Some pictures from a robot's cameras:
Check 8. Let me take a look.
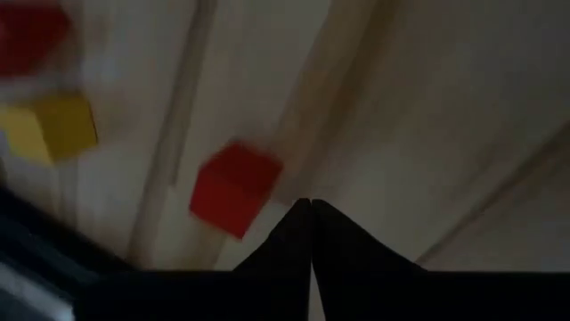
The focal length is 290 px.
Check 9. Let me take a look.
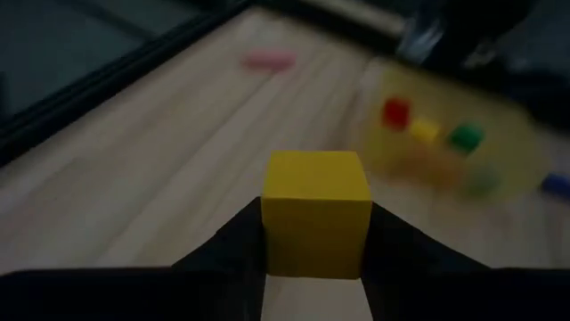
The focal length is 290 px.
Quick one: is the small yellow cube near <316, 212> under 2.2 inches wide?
yes
